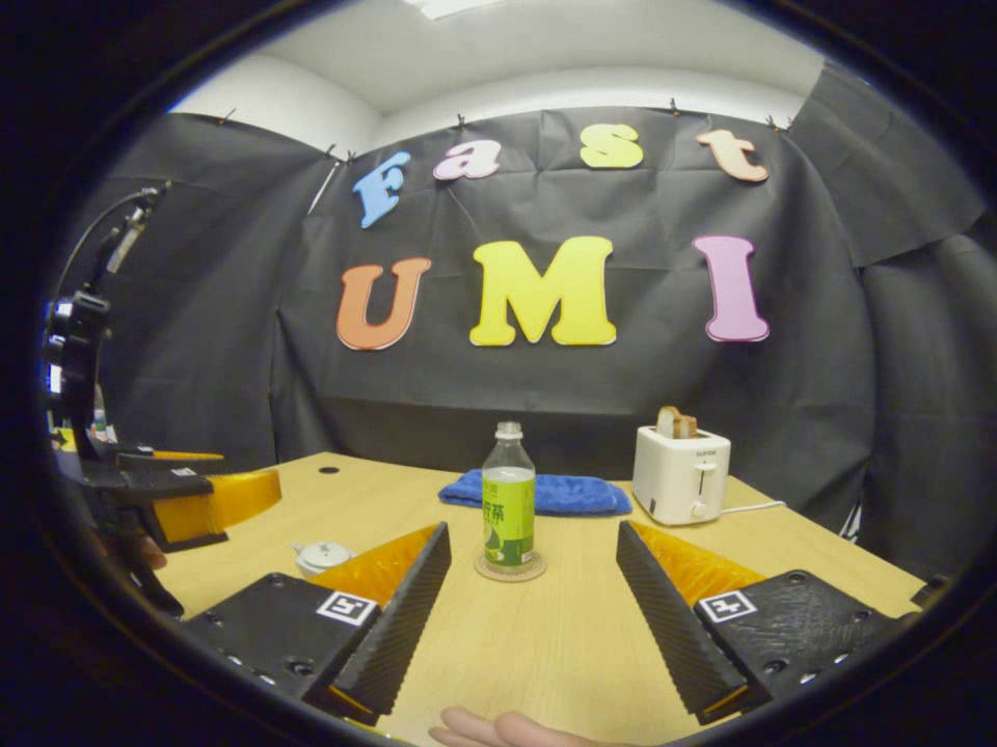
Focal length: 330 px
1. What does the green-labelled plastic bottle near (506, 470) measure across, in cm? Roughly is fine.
Around 6cm across.
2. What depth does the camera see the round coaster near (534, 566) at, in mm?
It's 358mm away.
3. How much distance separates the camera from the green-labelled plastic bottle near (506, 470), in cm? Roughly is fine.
It's about 35cm away.
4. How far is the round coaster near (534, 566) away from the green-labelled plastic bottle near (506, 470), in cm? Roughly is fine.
My estimate is 16cm.
